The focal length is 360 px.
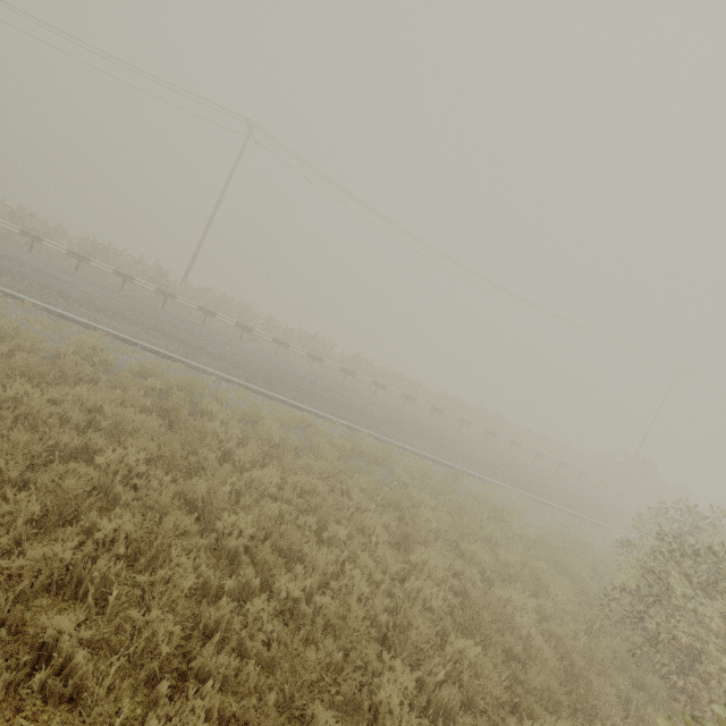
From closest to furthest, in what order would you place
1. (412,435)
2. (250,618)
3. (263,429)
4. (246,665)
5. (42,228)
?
(246,665) → (250,618) → (263,429) → (412,435) → (42,228)

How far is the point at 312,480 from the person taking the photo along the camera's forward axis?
297 inches

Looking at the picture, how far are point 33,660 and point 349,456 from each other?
788 cm

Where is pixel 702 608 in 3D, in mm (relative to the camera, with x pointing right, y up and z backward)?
(5634, -4073, -6020)

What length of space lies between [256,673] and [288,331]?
66.3 ft

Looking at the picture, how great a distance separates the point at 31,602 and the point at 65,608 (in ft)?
0.97

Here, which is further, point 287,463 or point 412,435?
point 412,435

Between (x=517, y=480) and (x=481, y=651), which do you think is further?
(x=517, y=480)

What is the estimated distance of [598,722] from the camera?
4.88 m

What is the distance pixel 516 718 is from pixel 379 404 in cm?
1454

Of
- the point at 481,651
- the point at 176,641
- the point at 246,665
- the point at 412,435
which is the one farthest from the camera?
the point at 412,435

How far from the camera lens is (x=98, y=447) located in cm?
581

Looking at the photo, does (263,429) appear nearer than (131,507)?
No

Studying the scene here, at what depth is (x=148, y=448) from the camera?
5.80 meters

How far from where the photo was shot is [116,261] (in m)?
19.2

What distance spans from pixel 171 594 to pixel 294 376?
12.3m

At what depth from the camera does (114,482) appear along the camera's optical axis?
5.29m

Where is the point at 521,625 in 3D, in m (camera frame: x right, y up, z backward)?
(2.61, -4.33, -5.98)

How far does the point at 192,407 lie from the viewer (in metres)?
8.95

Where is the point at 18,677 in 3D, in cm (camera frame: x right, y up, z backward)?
(-271, -248, -286)

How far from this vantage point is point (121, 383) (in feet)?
25.9
